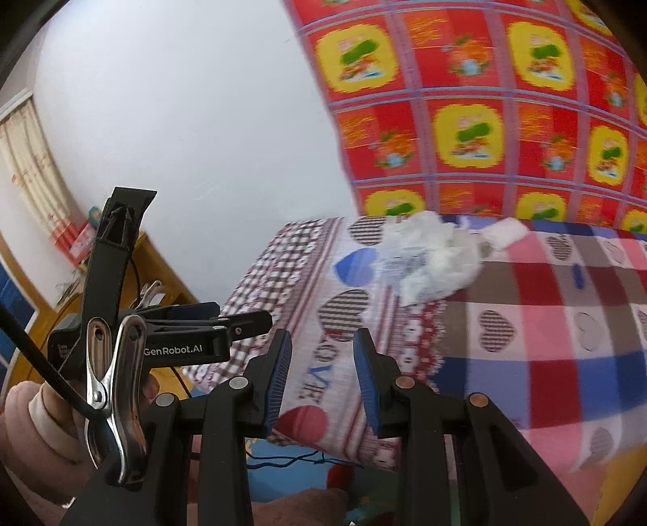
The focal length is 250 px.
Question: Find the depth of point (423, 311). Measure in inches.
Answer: The camera is 11in from point (423, 311).

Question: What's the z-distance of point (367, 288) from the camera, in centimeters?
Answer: Maybe 35cm.

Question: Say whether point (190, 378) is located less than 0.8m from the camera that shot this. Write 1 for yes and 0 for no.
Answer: 1

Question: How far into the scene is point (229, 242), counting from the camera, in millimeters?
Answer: Roughly 732mm.

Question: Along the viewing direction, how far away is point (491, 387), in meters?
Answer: It's about 0.19m away.

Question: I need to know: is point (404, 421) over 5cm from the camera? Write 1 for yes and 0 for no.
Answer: 1

